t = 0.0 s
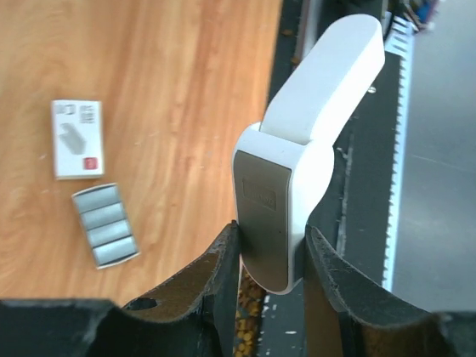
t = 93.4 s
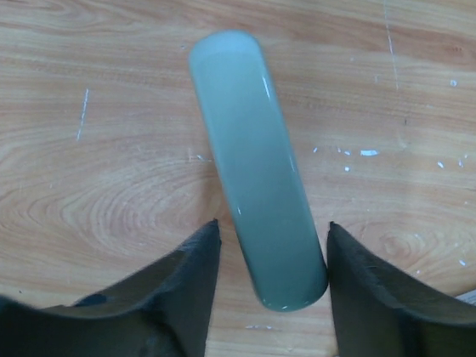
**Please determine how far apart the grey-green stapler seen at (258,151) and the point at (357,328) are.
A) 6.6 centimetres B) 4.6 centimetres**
A

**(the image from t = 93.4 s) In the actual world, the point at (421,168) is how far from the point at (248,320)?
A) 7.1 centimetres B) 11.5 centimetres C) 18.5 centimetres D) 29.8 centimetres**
B

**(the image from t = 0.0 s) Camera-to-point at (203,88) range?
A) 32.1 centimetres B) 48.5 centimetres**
A

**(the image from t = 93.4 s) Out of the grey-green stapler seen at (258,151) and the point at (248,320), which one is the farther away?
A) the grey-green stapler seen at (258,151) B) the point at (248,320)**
B

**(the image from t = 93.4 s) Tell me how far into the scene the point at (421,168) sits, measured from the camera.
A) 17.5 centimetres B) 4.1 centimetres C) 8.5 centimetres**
A

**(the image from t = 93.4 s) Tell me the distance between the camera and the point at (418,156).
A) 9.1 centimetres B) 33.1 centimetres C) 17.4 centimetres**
C

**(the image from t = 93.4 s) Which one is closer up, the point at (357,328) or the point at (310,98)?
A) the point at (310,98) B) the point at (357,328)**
B

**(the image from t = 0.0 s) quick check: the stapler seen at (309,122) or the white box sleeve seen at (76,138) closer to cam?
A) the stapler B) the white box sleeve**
A

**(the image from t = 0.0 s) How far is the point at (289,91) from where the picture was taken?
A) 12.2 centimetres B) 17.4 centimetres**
A

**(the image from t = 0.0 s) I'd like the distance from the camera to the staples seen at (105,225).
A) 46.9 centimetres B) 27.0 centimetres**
B

